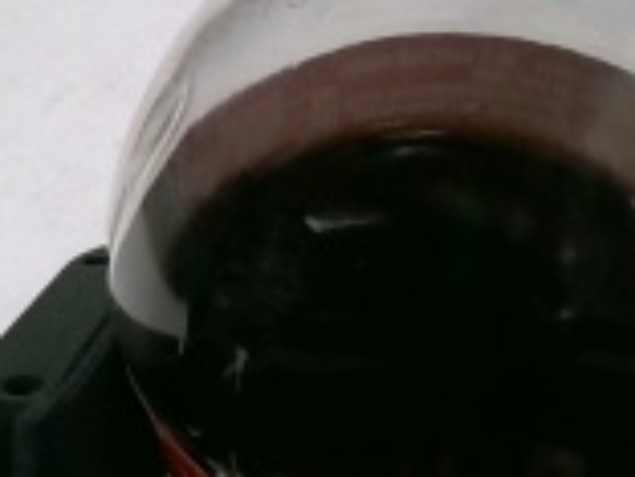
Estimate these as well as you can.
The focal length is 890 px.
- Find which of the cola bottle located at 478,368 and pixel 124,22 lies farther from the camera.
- Of the cola bottle located at 478,368 and pixel 124,22, the more remote from the camera is pixel 124,22.
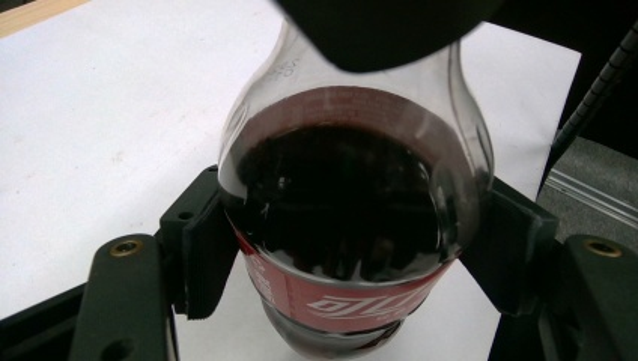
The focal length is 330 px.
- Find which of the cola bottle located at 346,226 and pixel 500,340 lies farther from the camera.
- Of the cola bottle located at 346,226 and pixel 500,340, the more remote from the camera is pixel 500,340.
